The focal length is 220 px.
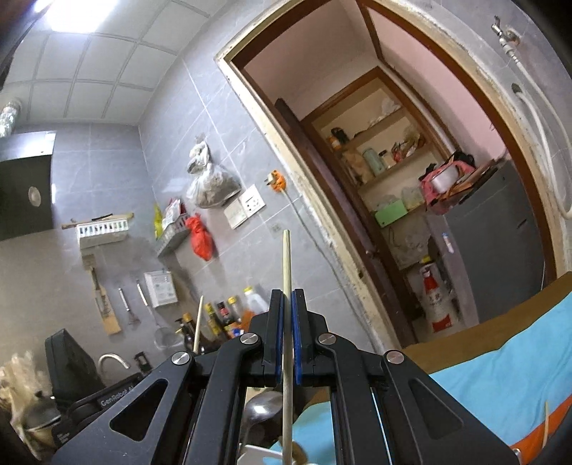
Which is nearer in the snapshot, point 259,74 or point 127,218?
point 127,218

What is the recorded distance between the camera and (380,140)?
165.6 cm

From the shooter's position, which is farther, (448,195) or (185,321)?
(448,195)

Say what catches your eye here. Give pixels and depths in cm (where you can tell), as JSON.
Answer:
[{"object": "grey cabinet", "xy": [501, 243]}, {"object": "metal spoon bowl", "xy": [259, 408], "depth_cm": 15.9}]

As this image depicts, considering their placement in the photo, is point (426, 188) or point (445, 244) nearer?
point (445, 244)

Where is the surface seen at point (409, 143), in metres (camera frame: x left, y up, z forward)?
(-1.059, 0.800, 1.493)

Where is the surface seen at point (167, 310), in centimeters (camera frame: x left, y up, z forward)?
(51.9, -31.7, 84.8)

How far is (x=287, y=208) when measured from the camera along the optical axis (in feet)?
2.227

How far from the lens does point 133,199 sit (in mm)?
968

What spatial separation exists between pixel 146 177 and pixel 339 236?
113.1 centimetres

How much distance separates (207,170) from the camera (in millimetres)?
730

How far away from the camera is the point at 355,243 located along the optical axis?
67.3 centimetres

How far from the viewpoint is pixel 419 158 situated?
149.6cm

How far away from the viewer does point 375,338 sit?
23.53 inches

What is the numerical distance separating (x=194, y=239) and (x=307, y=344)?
82.8cm

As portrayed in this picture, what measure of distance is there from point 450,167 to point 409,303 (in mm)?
1164

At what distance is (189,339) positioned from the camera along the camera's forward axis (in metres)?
0.763

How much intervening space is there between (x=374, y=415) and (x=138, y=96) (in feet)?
5.300
